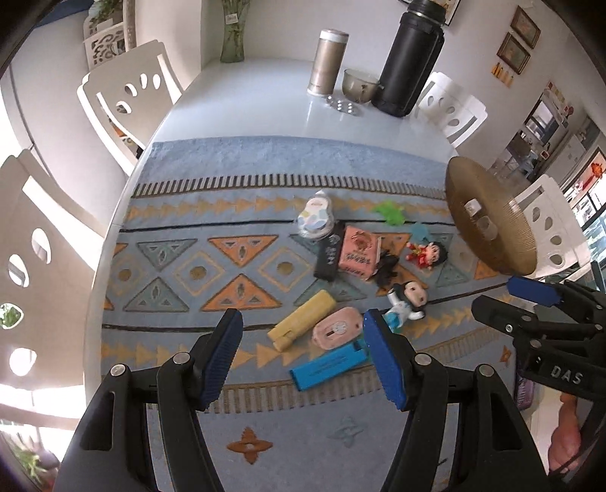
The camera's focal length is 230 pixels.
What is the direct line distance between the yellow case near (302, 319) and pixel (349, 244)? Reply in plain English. 10.3 centimetres or so.
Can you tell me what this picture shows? A black robotic gripper reaches over a dining table where several small, colourful items lie on a patterned cloth, with a basket, a tall black bottle and white chairs around it.
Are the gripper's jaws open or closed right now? They are open.
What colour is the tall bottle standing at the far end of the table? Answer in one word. Black
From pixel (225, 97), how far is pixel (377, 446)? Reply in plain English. approx 68.9 centimetres
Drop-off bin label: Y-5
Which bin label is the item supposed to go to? The item should go to the bin labelled Y-5.
